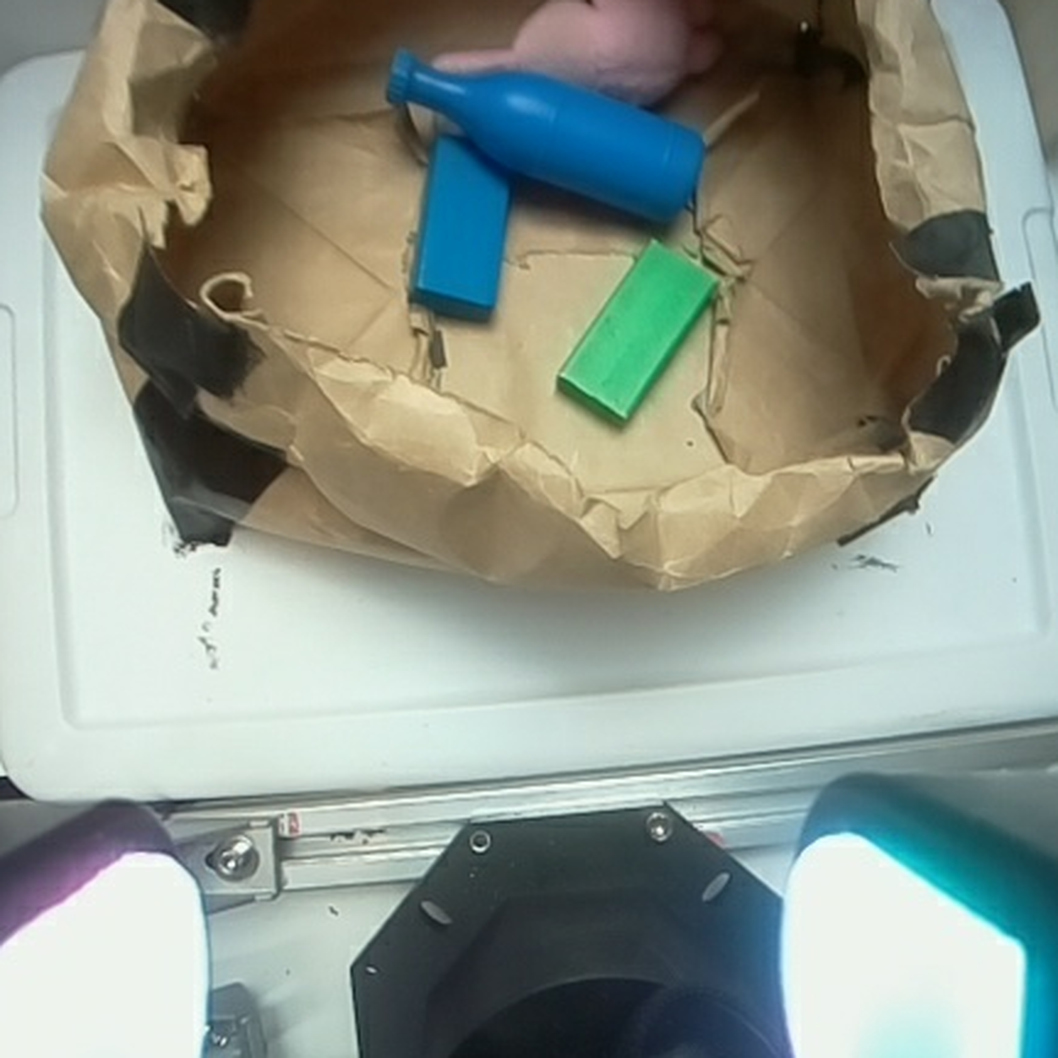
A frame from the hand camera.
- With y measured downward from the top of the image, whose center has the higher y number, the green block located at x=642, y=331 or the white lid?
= the white lid
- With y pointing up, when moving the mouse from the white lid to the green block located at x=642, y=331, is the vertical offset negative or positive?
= positive
